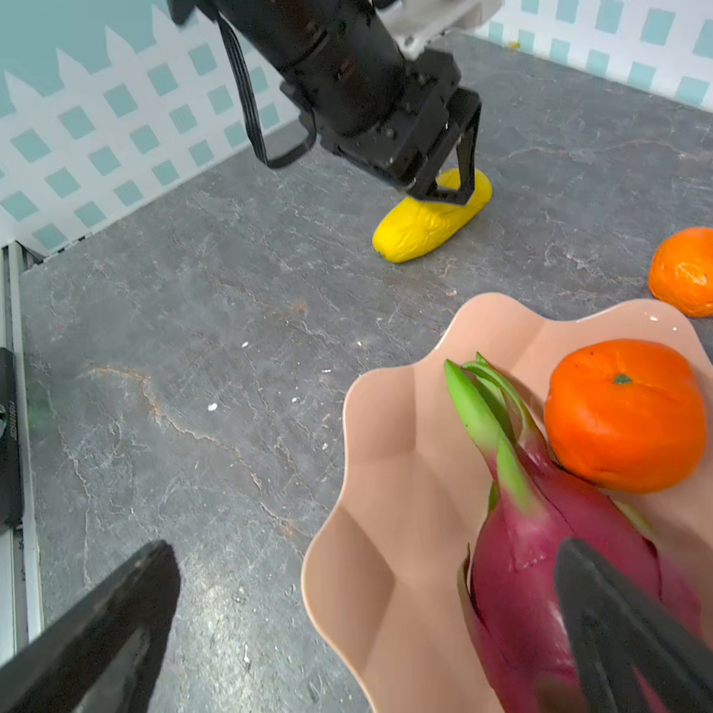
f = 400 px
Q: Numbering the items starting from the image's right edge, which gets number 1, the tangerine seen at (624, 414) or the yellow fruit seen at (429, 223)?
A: The tangerine
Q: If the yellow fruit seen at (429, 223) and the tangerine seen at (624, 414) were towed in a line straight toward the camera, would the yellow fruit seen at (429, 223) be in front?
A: No
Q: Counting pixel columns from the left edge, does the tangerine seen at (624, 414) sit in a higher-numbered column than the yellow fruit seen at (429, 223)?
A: Yes
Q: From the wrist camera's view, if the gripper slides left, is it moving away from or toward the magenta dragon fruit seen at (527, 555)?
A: Away from
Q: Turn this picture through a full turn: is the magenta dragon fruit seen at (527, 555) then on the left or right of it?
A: Right
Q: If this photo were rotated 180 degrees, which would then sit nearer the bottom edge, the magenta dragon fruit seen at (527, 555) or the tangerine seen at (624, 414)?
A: The tangerine
